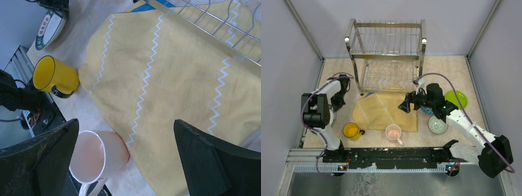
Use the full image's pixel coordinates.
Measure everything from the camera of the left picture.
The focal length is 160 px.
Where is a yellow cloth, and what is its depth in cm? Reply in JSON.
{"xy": [162, 81], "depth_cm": 30.8}
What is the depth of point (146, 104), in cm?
31.6
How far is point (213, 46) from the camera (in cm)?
27.7
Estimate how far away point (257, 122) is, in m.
0.218
